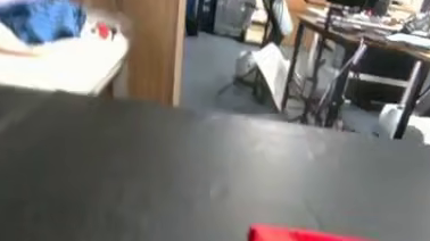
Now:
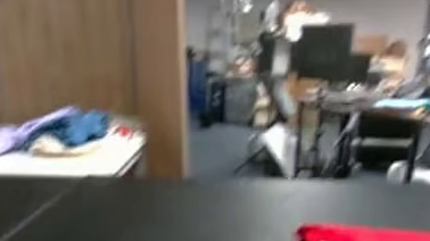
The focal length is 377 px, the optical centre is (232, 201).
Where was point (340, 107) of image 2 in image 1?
[348, 34]
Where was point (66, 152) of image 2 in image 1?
[27, 51]
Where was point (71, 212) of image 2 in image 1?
[28, 143]
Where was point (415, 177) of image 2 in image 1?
[409, 126]
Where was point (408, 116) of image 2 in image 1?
[422, 57]
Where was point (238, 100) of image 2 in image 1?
[231, 9]
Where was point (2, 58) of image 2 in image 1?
out of view
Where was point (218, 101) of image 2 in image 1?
[209, 8]
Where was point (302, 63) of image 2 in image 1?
out of view
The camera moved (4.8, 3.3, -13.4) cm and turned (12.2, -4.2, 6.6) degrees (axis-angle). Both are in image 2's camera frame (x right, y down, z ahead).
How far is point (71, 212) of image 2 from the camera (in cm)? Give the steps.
Same point in image 1: (28, 143)
Lens distortion: small
Without the rotation = (28, 143) rotated by (-12.2, 4.2, -6.6) degrees = (63, 246)
Shift in y = 246 - 212 = 34 px
Pixels from centre = 246 - 201 = 45 px
Depth = (focal length · move down - pixels from centre · move ahead) / shift = (377 · 3.3 - 45 · (-13.4)) / 34 = (1244.1 - (-603)) / 34 = 1847.1 / 34 = 54.3 cm
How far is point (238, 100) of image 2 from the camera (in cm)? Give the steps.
Same point in image 1: (231, 9)
Lens distortion: small
Without the rotation = (231, 9) rotated by (-12.2, 4.2, -6.6) degrees = (242, 101)
Shift in x = 242 - 238 = 4 px, too small to triangulate
Estimated depth ≈ 605.0 cm
